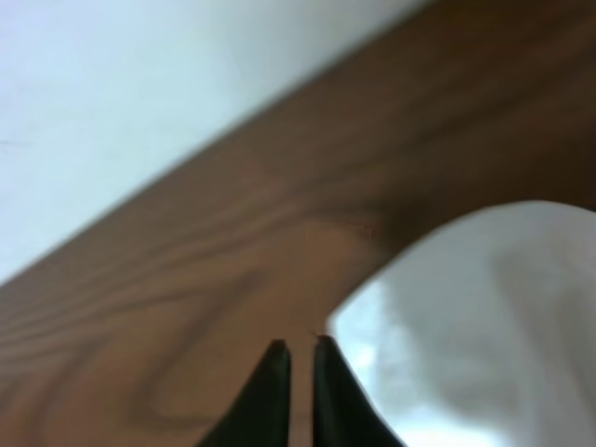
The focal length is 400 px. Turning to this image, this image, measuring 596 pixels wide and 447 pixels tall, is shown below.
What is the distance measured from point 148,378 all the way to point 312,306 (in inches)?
4.12

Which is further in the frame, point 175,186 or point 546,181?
point 175,186

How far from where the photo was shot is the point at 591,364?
0.11 metres

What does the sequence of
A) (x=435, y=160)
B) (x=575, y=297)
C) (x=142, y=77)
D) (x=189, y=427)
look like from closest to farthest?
(x=575, y=297), (x=435, y=160), (x=142, y=77), (x=189, y=427)

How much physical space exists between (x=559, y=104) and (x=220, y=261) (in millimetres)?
142

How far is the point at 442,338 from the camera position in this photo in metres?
0.13

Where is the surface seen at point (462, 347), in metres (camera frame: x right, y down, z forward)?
(0.053, 0.040, 0.129)

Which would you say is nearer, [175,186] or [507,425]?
[507,425]

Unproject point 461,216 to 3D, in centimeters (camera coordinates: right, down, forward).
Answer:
(5.4, -0.2, 13.3)

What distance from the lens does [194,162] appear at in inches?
7.78

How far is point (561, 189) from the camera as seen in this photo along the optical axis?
11.9cm

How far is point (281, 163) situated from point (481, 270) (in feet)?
0.29

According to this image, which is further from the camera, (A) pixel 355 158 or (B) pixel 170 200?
(B) pixel 170 200

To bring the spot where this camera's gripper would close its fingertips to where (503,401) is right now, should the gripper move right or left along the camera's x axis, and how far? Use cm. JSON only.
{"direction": "right", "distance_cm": 6.2}

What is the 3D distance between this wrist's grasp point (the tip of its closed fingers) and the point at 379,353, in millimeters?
59

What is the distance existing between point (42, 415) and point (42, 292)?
76 mm

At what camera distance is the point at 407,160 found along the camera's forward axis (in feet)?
0.47

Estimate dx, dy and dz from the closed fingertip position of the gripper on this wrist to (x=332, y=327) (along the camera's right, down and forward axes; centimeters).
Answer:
(1.2, 0.5, 6.0)

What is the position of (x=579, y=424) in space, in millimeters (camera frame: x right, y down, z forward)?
(80, 57, 113)

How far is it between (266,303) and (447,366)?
2.96 inches

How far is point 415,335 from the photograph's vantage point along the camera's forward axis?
0.453 feet

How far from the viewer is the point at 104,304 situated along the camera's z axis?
8.93 inches

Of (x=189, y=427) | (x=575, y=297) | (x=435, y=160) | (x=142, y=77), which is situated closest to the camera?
(x=575, y=297)

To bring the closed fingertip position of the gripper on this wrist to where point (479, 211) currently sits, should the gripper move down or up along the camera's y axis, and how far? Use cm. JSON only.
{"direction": "up", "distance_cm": 3.8}

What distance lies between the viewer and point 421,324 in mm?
137

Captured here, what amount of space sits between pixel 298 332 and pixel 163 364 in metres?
0.08

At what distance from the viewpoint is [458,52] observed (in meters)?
0.14
